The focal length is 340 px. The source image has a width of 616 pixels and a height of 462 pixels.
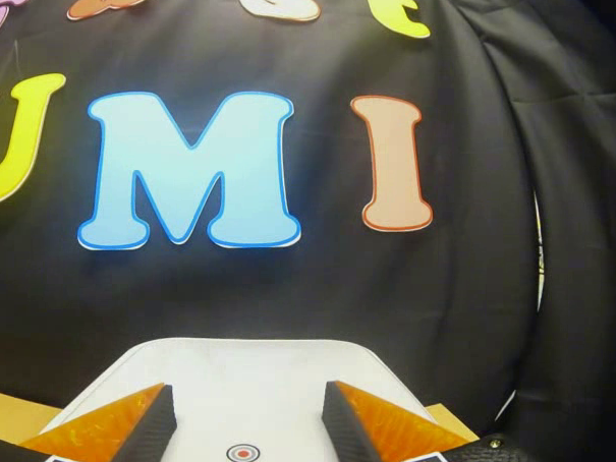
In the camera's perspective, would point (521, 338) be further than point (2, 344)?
Yes

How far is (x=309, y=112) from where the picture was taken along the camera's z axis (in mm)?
533

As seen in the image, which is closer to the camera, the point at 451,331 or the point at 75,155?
the point at 75,155

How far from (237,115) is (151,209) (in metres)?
0.22

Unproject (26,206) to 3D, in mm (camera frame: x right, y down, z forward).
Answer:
(-450, -57, 379)

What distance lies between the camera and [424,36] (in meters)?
0.63

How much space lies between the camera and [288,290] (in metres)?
0.51

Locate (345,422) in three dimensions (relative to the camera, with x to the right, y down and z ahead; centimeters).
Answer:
(2.0, 9.1, 11.4)

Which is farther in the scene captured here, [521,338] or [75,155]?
[521,338]

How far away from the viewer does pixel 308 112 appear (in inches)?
20.96

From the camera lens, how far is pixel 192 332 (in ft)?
1.51

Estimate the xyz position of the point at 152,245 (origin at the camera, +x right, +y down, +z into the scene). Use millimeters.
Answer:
(-232, 23, 445)

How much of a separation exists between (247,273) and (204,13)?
0.59 meters

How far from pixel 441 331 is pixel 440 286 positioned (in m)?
0.11

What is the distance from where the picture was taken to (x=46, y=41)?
38.4 centimetres

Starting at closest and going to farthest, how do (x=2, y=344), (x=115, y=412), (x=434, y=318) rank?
1. (x=115, y=412)
2. (x=2, y=344)
3. (x=434, y=318)

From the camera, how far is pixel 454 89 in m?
0.64

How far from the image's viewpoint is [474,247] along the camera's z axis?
61.6cm

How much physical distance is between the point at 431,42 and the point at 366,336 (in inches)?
30.74

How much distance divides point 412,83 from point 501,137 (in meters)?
0.26

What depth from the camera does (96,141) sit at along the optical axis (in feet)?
1.39

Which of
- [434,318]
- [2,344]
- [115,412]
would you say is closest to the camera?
[115,412]

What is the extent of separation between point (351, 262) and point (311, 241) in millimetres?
83
